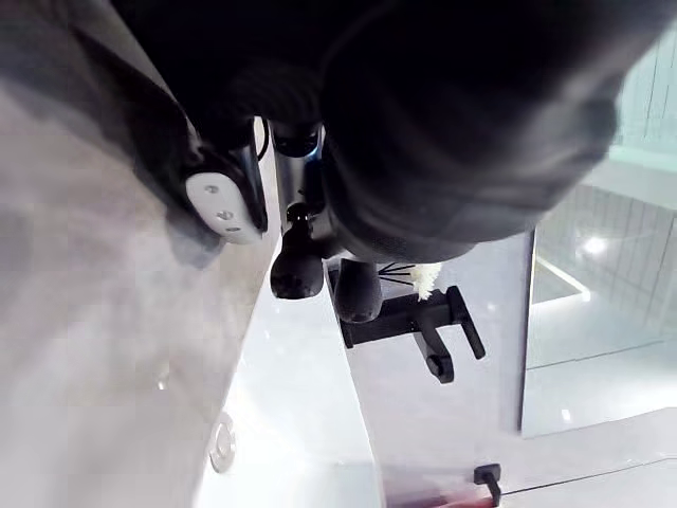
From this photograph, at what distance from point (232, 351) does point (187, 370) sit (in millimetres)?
27

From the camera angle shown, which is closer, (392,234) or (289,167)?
(392,234)

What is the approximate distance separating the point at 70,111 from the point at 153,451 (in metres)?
0.083

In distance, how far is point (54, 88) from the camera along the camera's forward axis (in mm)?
63

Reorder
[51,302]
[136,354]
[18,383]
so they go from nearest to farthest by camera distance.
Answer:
1. [18,383]
2. [51,302]
3. [136,354]

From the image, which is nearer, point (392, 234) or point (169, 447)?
point (392, 234)

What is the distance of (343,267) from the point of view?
0.315 feet

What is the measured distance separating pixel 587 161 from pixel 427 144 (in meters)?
0.026

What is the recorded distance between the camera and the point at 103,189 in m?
0.073

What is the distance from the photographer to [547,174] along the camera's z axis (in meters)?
0.054

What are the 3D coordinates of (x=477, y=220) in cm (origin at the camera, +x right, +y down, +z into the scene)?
(2.5, -0.9, 6.3)

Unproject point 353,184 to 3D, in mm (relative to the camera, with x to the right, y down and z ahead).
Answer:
(1, -16, 65)

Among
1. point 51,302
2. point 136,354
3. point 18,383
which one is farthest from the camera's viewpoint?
point 136,354

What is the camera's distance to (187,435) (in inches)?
3.93

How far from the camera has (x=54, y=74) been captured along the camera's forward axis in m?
0.062

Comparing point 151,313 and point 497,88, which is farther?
point 151,313

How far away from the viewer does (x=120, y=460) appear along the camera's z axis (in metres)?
0.070

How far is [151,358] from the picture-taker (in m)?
0.089

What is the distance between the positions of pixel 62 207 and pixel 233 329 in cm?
7.8

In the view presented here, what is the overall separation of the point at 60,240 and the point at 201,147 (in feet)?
0.126

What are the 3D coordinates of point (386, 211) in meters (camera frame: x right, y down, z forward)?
(0.008, -0.011, 0.064)

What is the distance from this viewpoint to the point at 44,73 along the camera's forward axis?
6.1 cm
